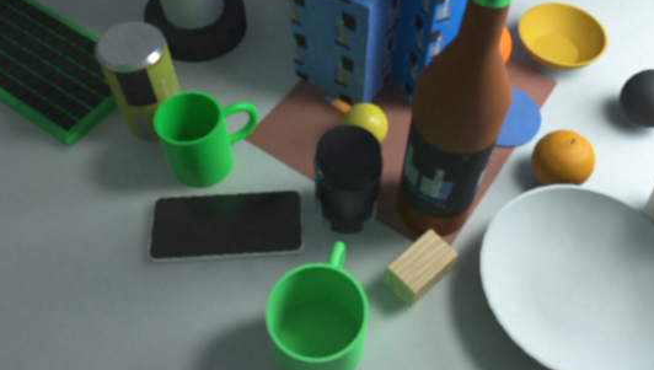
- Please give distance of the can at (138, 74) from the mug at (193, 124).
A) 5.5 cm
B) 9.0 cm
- B)
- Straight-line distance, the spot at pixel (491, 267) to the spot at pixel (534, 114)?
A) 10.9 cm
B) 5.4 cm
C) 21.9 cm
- C)
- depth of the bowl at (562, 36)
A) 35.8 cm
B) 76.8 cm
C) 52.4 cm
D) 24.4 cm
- B)
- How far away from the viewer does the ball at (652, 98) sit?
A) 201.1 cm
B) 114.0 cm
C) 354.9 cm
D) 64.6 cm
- D)
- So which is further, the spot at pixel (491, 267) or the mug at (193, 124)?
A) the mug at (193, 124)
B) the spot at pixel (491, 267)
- A)
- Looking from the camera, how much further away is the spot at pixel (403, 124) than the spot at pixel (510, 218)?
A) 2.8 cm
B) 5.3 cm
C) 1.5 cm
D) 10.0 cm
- D)
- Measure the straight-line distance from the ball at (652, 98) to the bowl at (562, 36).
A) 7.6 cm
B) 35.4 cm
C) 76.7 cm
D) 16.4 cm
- D)
